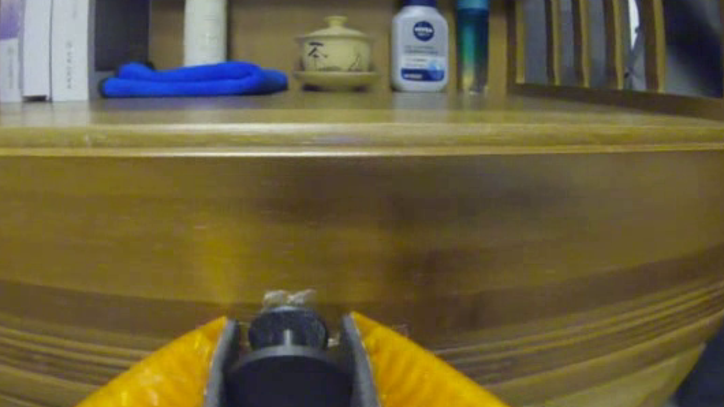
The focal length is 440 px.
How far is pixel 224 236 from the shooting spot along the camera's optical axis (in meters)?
0.133

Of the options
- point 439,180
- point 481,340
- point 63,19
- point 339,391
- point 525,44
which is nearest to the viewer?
point 339,391

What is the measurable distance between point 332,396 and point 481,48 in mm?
468

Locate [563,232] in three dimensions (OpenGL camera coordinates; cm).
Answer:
(7.6, -1.5, -15.3)

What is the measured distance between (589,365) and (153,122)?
232 millimetres

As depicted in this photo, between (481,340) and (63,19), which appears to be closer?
(481,340)

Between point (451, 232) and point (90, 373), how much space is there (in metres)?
0.156

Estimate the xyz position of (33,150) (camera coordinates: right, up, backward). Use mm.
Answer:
(-108, 17, -115)

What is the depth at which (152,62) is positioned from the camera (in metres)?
0.421

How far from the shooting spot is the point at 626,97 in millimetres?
297

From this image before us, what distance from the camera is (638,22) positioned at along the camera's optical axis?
0.877ft

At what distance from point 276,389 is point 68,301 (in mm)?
88

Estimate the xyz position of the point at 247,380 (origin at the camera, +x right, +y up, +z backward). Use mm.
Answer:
(-28, -56, -107)

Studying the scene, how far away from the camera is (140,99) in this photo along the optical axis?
0.289 meters

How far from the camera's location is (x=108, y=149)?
12.0 cm

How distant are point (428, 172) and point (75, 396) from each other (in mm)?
183

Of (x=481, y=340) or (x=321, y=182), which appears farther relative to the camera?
(x=481, y=340)

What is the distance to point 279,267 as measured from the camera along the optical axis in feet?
0.456

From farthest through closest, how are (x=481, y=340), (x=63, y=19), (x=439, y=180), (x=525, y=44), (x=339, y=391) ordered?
(x=525, y=44) → (x=63, y=19) → (x=481, y=340) → (x=439, y=180) → (x=339, y=391)

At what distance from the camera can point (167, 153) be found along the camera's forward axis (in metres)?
0.122

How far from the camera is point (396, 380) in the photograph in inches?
4.27

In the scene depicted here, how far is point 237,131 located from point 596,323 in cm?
17.9

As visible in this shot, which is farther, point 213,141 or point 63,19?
point 63,19
